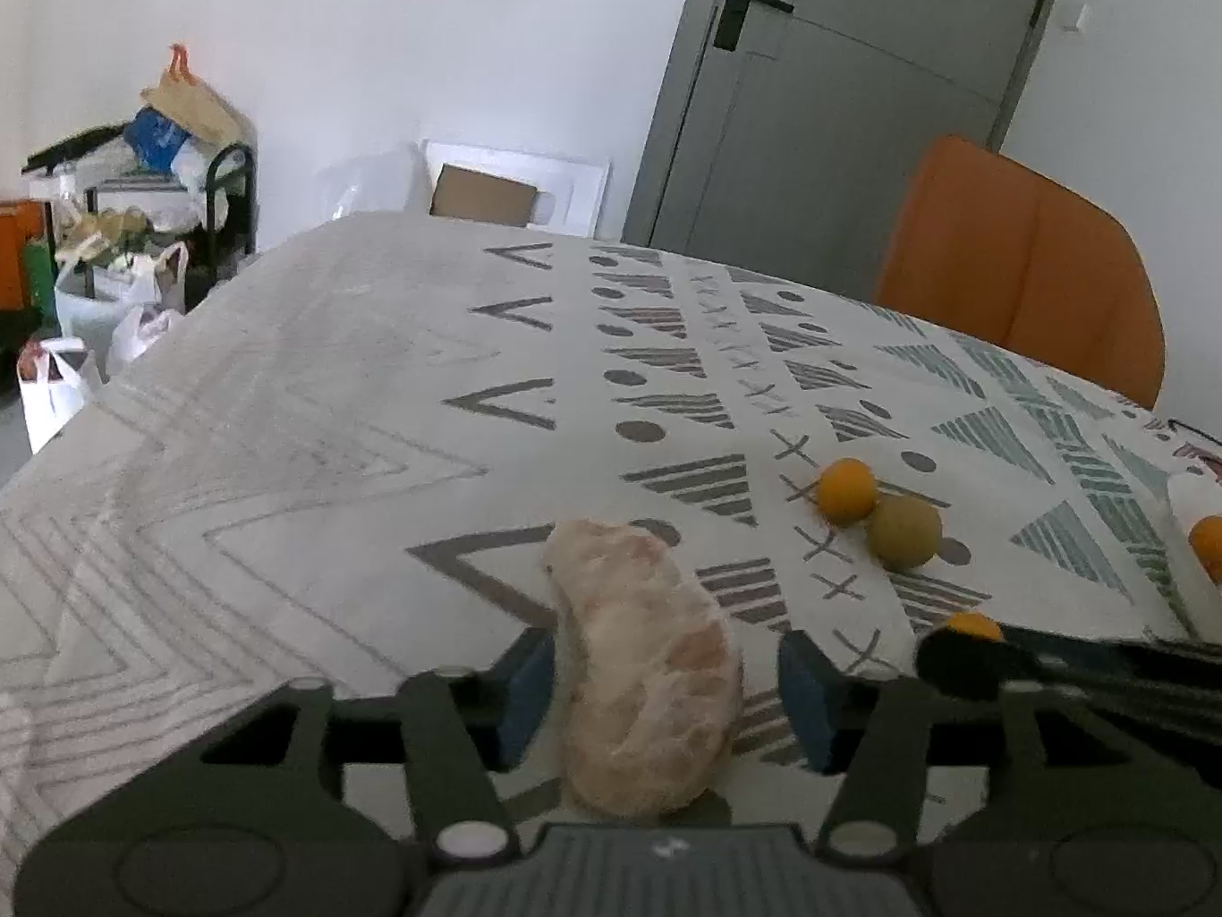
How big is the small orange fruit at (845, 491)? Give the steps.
Actual size ≈ 2.3 cm
Endpoints: (829, 466), (864, 518)
Apparent size = √((864 − 829)² + (518 − 466)²) = 63 px
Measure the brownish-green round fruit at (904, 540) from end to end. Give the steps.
Actual size ≈ 2.6 cm
Endpoints: (903, 569), (906, 497)
Apparent size = √((906 − 903)² + (569 − 497)²) = 72 px
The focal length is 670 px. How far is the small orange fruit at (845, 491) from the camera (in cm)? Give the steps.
Distance from the camera = focal length × actual size ÷ apparent size = 670 × 2.3 ÷ 63 = 24.5 cm
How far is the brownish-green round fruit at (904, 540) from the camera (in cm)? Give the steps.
Distance from the camera = focal length × actual size ÷ apparent size = 670 × 2.6 ÷ 72 = 24.2 cm
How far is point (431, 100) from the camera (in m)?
1.312
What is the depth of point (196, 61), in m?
1.103
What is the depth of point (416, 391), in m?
0.239
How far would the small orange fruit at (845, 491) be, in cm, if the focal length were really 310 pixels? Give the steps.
Distance from the camera = focal length × actual size ÷ apparent size = 310 × 2.3 ÷ 63 = 11.3 cm
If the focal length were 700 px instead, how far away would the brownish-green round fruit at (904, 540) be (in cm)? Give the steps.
Distance from the camera = focal length × actual size ÷ apparent size = 700 × 2.6 ÷ 72 = 25.3 cm
